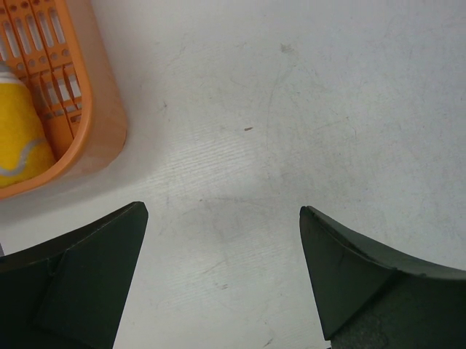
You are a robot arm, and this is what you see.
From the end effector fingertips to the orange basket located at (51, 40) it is 40.2 centimeters.
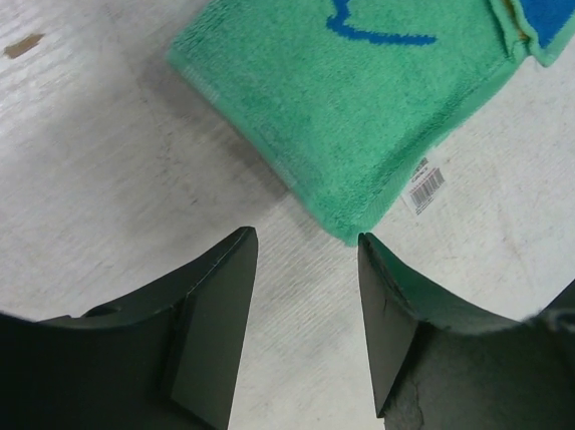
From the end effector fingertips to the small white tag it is 9.8 centimeters.
